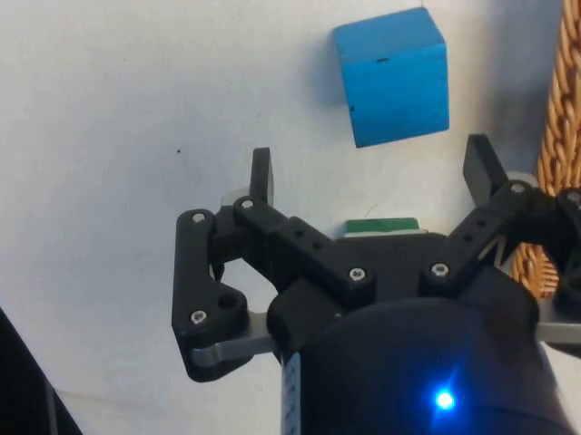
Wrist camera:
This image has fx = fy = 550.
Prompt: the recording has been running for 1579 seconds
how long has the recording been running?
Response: it's been running for 1579 seconds.

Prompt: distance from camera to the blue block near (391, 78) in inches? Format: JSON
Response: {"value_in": 10.7}

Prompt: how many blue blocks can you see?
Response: just one

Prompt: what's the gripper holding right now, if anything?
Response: nothing, it's open

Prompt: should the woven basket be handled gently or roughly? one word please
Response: gently

